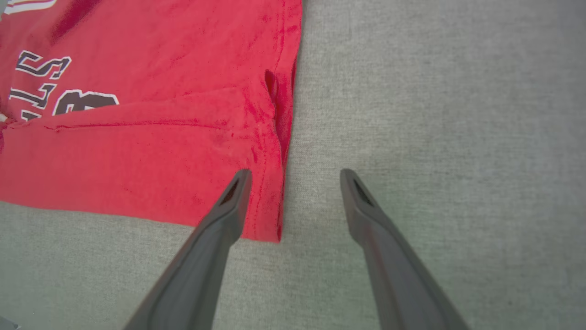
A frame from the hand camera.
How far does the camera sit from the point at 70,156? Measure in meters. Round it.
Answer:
Its depth is about 0.19 meters.
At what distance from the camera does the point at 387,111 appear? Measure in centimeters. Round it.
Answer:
Looks like 13 centimeters.
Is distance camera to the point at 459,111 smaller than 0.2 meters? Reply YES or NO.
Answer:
YES
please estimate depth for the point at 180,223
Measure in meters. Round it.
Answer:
The camera is 0.15 meters from the point at 180,223.
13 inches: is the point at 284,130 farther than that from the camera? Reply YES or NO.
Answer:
NO
